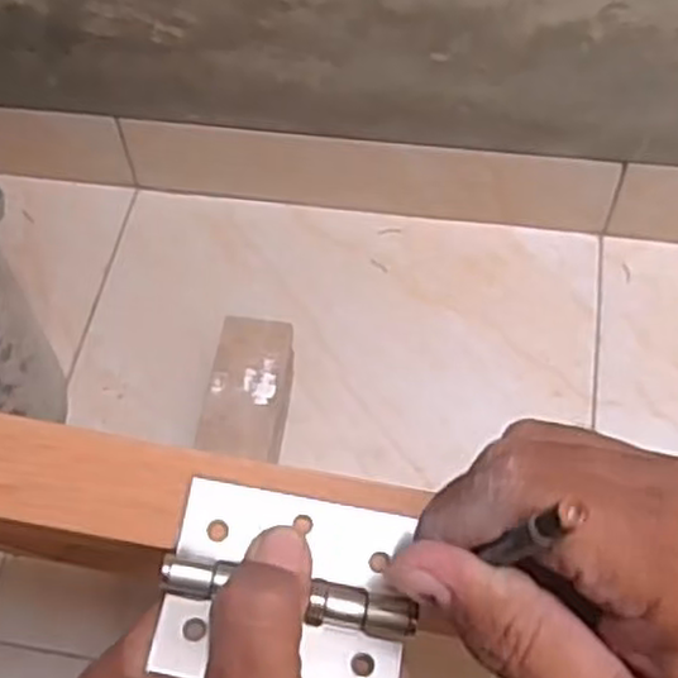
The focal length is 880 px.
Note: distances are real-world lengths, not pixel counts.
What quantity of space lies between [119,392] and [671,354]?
52.6 cm

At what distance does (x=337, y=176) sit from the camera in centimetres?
91.8

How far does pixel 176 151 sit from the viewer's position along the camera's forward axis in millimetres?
930

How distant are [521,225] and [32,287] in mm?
504

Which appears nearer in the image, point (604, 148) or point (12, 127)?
point (604, 148)

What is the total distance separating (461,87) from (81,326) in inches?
16.98

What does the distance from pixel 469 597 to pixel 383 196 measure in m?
0.737

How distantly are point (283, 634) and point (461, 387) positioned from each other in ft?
2.046

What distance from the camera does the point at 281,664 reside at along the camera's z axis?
0.778ft

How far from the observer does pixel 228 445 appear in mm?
686

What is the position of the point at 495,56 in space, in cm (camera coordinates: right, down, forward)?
(13.3, -24.0, 77.7)

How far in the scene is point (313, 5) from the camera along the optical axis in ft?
2.496

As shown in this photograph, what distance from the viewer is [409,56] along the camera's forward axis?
2.583 feet

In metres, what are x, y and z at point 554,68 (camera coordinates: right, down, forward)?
(0.183, -0.229, 0.776)

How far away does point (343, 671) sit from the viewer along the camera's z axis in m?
0.262

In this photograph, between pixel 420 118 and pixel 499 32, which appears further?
pixel 420 118

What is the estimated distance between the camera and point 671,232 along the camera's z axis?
2.965ft

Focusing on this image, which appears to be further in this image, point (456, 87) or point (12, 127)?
point (12, 127)

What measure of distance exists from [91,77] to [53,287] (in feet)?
0.693

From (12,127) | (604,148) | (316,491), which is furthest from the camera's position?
(12,127)

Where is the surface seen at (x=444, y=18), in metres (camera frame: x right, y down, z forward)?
(0.086, -0.263, 0.750)

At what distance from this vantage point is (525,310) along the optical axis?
883 mm

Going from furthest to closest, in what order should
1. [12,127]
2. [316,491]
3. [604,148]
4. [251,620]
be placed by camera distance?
1. [12,127]
2. [604,148]
3. [316,491]
4. [251,620]
